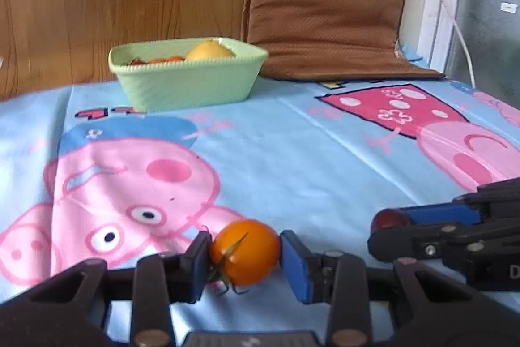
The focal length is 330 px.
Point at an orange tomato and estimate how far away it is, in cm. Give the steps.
Position in the image: (245, 250)
Opposite edges: (213, 263), (279, 241)
Size in pixels = √((279 − 213)² + (263 − 241)²) = 70 px
Physical size ≈ 3.0 cm
Distance = focal length × physical size ÷ size in pixels = 330 × 3.0 ÷ 70 = 14.1 cm
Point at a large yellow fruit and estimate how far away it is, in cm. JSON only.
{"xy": [206, 50], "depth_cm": 34.2}
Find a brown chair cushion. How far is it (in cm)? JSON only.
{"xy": [322, 8], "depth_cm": 55.1}
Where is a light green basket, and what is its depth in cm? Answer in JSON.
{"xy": [201, 83], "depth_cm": 32.9}
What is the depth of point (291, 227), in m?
0.193
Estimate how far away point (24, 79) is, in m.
0.403
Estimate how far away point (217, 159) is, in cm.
25.6
